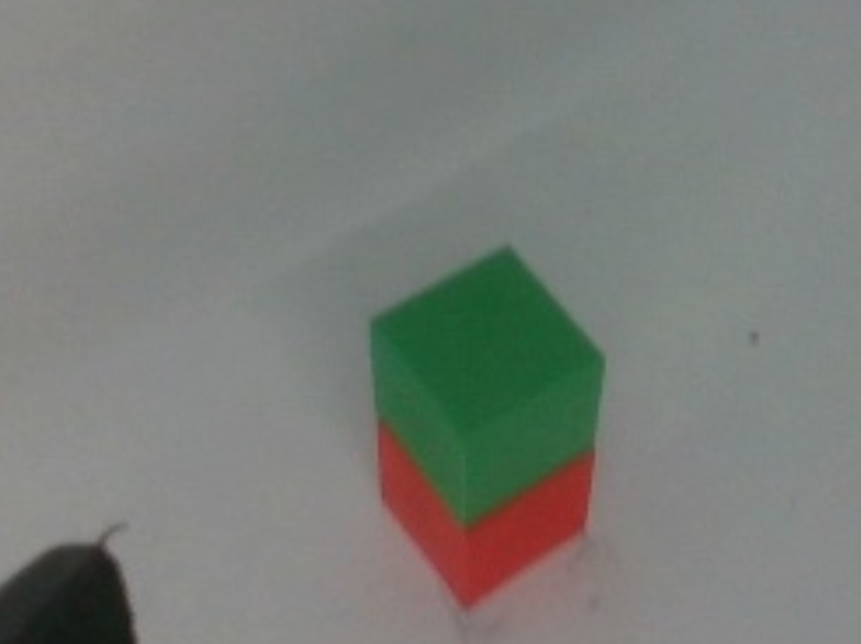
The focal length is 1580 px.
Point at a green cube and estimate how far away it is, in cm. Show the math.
Location: (484, 362)
Endpoints: (428, 288), (547, 474)
Span in the image = √((547 - 428)² + (474 - 288)²) = 221 px
Actual span ≈ 6.8 cm
Depth = focal length × actual span / span in the image = 1580 × 6.8 / 221 = 48.6 cm
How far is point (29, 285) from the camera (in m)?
0.603
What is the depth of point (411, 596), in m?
0.523
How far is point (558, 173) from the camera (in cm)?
64.4
